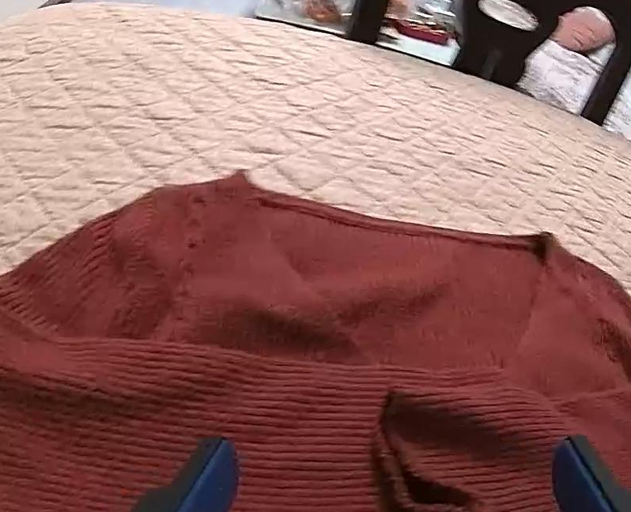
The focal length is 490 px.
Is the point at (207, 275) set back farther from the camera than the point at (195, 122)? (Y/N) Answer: N.
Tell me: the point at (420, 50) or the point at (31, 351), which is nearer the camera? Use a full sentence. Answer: Comparing how far the point at (420, 50) and the point at (31, 351) are from the camera, the nearer is the point at (31, 351).
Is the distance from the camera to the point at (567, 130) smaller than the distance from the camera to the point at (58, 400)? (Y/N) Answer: N.
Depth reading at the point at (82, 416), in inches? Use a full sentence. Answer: The scene depth at the point at (82, 416) is 5.4in.
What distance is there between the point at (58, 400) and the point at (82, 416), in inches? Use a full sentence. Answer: From the point at (58, 400) to the point at (82, 416) it is 0.4in.
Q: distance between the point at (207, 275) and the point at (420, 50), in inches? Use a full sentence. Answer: The segment joining the point at (207, 275) and the point at (420, 50) has a length of 51.0in.
